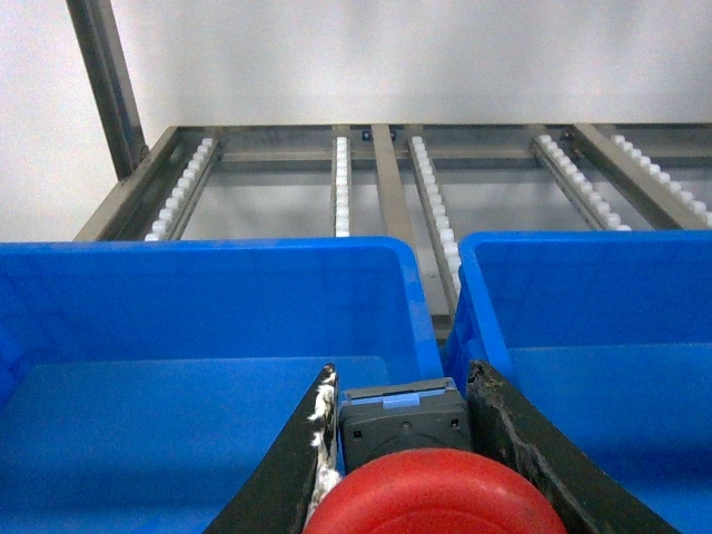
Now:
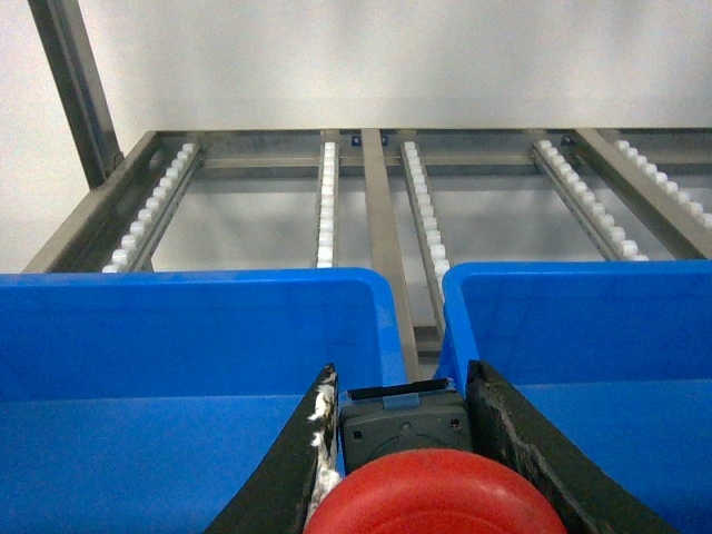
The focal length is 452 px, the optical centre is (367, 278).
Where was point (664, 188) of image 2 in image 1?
[657, 178]
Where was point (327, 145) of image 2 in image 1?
[339, 139]
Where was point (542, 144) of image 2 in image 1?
[542, 138]
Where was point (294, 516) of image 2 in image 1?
on the gripper
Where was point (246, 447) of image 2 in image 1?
[282, 401]
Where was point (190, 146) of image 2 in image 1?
[209, 140]
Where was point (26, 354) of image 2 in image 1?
[87, 317]
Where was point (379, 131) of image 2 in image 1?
[389, 127]
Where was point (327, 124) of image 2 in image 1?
[339, 119]
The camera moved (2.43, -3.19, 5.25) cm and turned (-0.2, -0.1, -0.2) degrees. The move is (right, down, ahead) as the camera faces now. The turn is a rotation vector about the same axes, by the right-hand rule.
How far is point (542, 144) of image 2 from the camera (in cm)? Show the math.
Same point in image 1: (542, 138)
Lens distortion: small
Without the rotation = (542, 138) rotated by (0.2, 0.1, 0.2) degrees = (544, 137)
Shift in y = 137 - 144 = -7 px, too small to triangulate
Depth ≈ 96.3 cm
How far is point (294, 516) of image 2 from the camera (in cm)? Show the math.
Same point in image 1: it moves with the camera, so can't triangulate
Depth ≈ 6.0 cm
